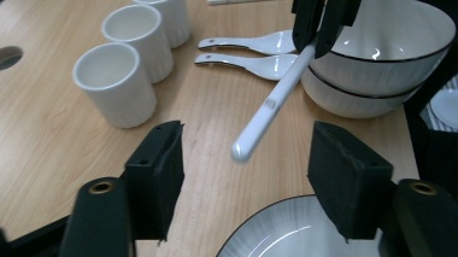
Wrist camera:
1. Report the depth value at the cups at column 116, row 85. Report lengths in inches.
9.0 in
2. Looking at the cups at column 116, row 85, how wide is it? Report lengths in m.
0.057 m
